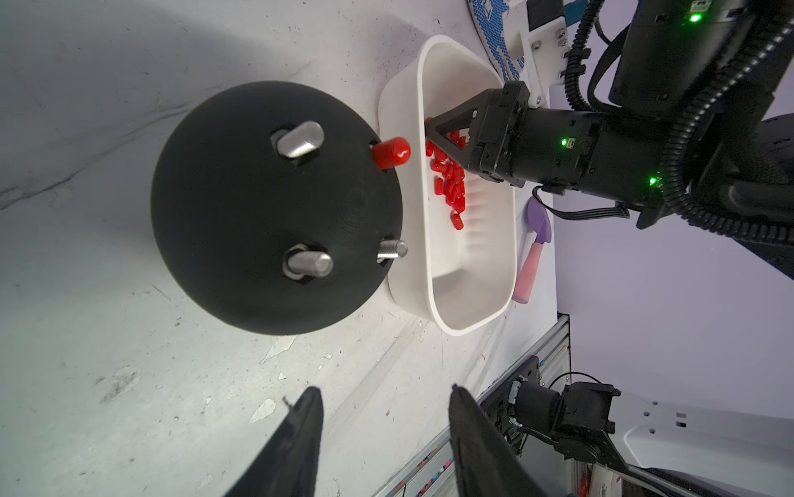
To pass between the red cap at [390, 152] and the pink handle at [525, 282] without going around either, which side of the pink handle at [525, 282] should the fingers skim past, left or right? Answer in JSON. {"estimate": "left"}
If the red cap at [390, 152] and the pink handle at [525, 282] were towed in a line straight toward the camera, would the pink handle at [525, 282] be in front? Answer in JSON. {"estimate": "no"}
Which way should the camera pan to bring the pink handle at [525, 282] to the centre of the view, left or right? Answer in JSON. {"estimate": "right"}
